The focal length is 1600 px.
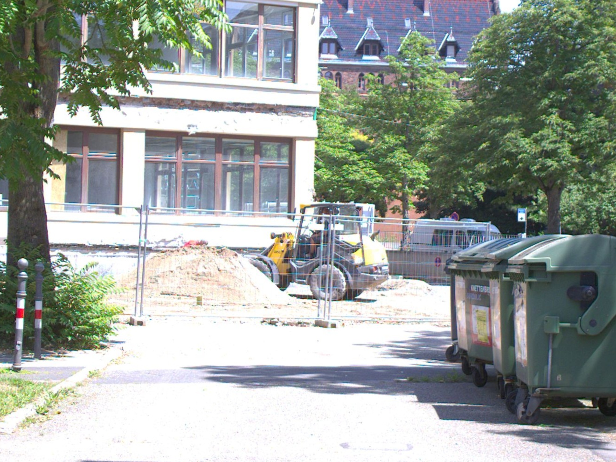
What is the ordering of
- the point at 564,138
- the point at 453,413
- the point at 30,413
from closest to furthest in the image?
the point at 30,413 → the point at 453,413 → the point at 564,138

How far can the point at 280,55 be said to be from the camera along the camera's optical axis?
175ft

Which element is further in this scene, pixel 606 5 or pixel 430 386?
pixel 606 5

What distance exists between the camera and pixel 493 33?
61838 mm

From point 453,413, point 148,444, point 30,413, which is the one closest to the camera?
point 148,444

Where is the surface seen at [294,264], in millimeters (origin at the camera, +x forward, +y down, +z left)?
(41206, 860, 346)

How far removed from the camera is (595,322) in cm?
1198

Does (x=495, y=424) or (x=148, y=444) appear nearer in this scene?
(x=148, y=444)

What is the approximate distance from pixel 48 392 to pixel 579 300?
170 inches

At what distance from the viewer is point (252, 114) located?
49251mm

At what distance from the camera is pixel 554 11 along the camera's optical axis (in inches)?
2269

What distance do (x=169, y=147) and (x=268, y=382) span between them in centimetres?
3935

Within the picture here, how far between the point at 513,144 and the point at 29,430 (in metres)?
48.1

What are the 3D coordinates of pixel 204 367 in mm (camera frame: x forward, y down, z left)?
(18051, 1534, 1178)

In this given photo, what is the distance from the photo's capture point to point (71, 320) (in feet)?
61.1

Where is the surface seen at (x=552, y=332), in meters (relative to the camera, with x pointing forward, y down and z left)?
(12.13, 0.76, -1.84)

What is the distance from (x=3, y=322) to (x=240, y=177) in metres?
37.4

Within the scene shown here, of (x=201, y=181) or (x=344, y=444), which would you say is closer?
(x=344, y=444)

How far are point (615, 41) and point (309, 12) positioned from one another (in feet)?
45.6

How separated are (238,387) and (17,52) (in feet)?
15.7

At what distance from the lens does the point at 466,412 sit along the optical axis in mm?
13303

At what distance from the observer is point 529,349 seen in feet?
40.8

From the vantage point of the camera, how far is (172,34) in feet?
51.8
